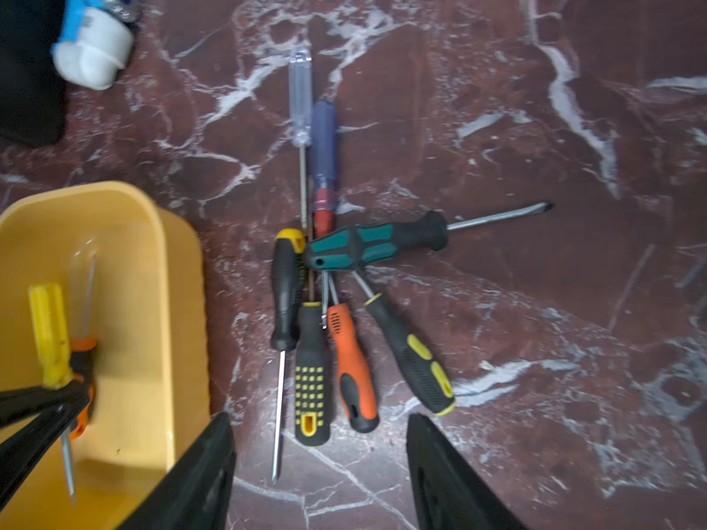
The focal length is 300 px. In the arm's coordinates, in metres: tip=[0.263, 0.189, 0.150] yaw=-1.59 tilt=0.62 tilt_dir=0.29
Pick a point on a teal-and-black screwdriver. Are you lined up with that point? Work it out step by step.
Teal-and-black screwdriver: at (374, 245)
Where the gripper would land if lowered straight down: (355, 358)
Gap right in the picture: about 0.015 m
Gap up in the picture: about 0.073 m
Picture right, in the arm's axes = (cos(yaw), sin(yaw)) = (cos(-1.59), sin(-1.59)) = (-0.019, -1.000)
Picture up, in the arm's axes = (-sin(yaw), cos(yaw)) = (1.000, -0.019)
Move = gap right * picture right + gap up * picture up = 0.015 * (-0.019, -1.000) + 0.073 * (1.000, -0.019) = (0.073, -0.016) m
Goal = tip + move = (0.263, 0.189) + (0.073, -0.016) = (0.336, 0.173) m
Distance to move = sqrt(0.073^2 + (-0.016)^2) = 0.075 m
Lined up (within 0.02 m)? 0.075 >= 0.02, so no
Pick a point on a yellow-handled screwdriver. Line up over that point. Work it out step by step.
Yellow-handled screwdriver: at (48, 330)
Where the gripper would land if lowered straight down: (355, 358)
Gap right in the picture: about -0.198 m
Gap up in the picture: about 0.018 m
Picture right, in the arm's axes = (cos(yaw), sin(yaw)) = (cos(-1.59), sin(-1.59)) = (-0.019, -1.000)
Picture up, in the arm's axes = (-sin(yaw), cos(yaw)) = (1.000, -0.019)
Move = gap right * picture right + gap up * picture up = -0.198 * (-0.019, -1.000) + 0.018 * (1.000, -0.019) = (0.022, 0.198) m
Goal = tip + move = (0.263, 0.189) + (0.022, 0.198) = (0.285, 0.387) m
Distance to move = sqrt(0.022^2 + 0.198^2) = 0.199 m
Lined up before the move (within 0.02 m)? 0.199 >= 0.02, so no
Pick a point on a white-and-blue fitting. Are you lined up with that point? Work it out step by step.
White-and-blue fitting: at (93, 50)
Where the gripper would land if lowered straight down: (355, 358)
Gap right in the picture: about -0.228 m
Gap up in the picture: about 0.243 m
Picture right, in the arm's axes = (cos(yaw), sin(yaw)) = (cos(-1.59), sin(-1.59)) = (-0.019, -1.000)
Picture up, in the arm's axes = (-sin(yaw), cos(yaw)) = (1.000, -0.019)
Move = gap right * picture right + gap up * picture up = -0.228 * (-0.019, -1.000) + 0.243 * (1.000, -0.019) = (0.247, 0.223) m
Goal = tip + move = (0.263, 0.189) + (0.247, 0.223) = (0.510, 0.412) m
Distance to move = sqrt(0.247^2 + 0.223^2) = 0.333 m
Lined up (within 0.02 m)? 0.333 >= 0.02, so no
